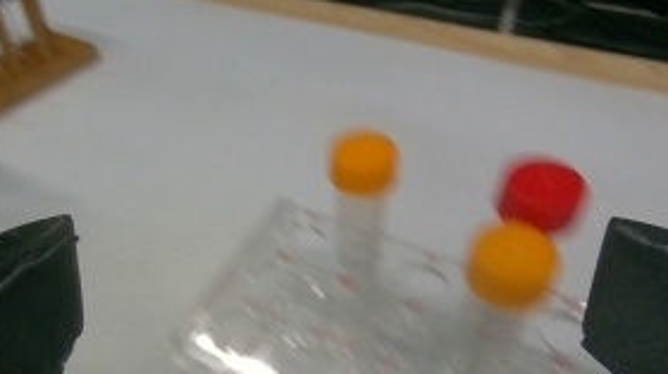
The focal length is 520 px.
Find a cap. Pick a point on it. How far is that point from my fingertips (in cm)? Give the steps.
Where the fingertips would meet: at (319, 236), depth: about 11.2 cm
Cap: at (516, 256), depth: about 12.3 cm
Ahead = object depth - fingertip depth = 12.3 - 11.2 = 1.1 cm
Right of the fingertips: about 4.8 cm
Down from the fingertips: about 0.5 cm
Total distance = sqrt(ahead^2 + right^2 + down^2) = sqrt(1.1^2 + 4.8^2 + 0.5^2) = 4.9 cm
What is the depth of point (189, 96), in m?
0.41
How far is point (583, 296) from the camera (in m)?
0.26
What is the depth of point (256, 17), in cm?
52.0
